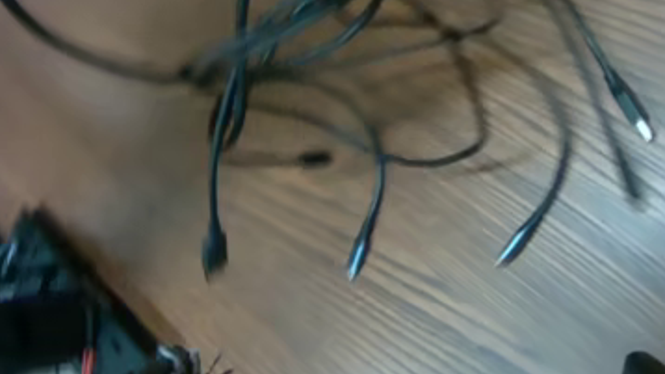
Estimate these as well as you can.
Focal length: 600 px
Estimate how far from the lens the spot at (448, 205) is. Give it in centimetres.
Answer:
41.4 cm
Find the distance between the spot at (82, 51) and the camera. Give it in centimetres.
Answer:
66.2 cm
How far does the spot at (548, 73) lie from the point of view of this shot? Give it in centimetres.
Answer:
37.7 cm
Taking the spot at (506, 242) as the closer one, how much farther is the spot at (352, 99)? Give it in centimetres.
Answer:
7.6 cm
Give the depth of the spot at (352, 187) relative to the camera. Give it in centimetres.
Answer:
46.0 cm
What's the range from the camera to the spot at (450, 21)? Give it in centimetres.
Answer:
42.0 cm
